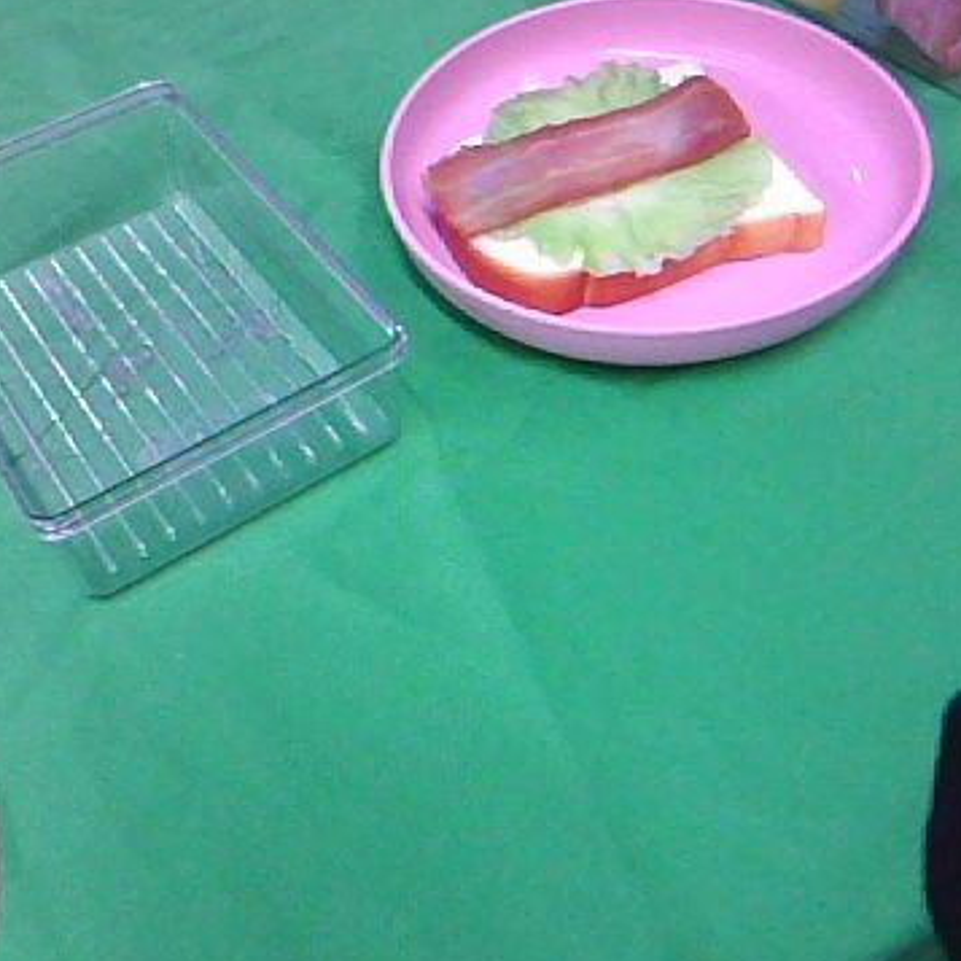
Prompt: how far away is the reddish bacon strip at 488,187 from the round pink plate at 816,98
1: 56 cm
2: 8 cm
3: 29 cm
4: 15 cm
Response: 4

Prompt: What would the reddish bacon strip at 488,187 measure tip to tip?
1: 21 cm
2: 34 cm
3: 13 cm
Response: 3

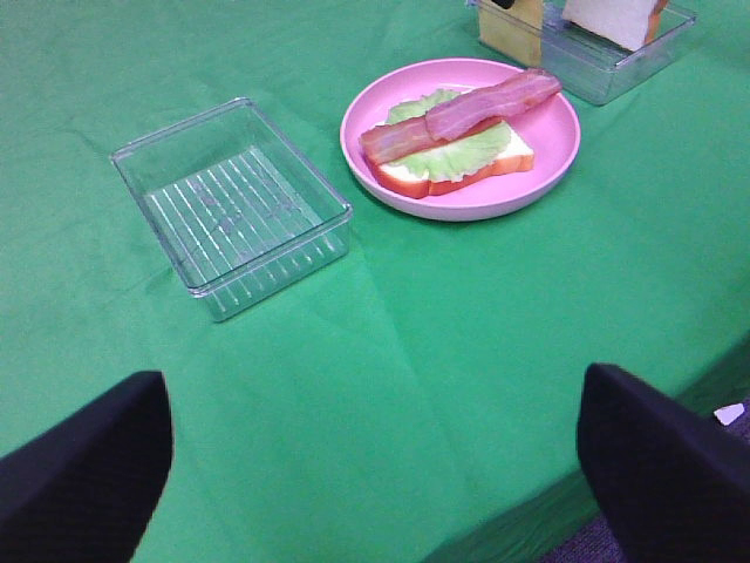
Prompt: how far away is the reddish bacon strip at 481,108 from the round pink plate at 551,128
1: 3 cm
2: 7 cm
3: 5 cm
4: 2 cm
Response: 2

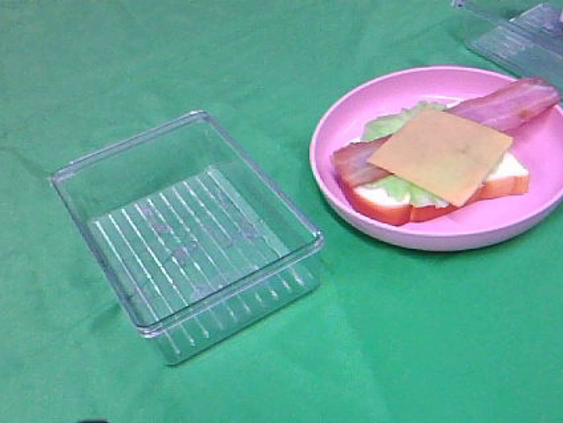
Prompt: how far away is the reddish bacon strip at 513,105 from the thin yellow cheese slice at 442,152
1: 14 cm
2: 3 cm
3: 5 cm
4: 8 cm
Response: 4

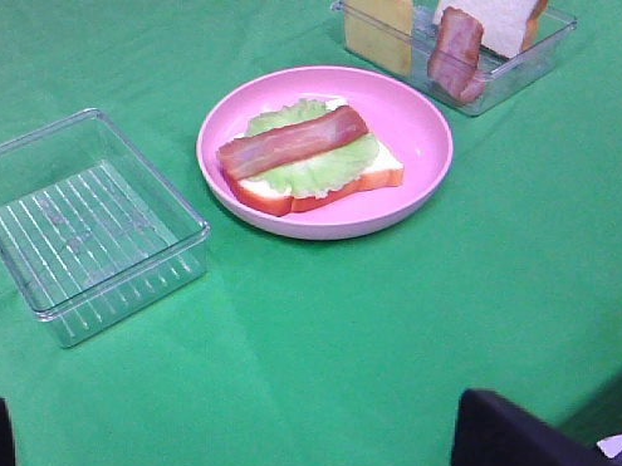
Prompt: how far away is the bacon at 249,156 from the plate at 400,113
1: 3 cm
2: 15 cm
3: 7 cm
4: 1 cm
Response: 2

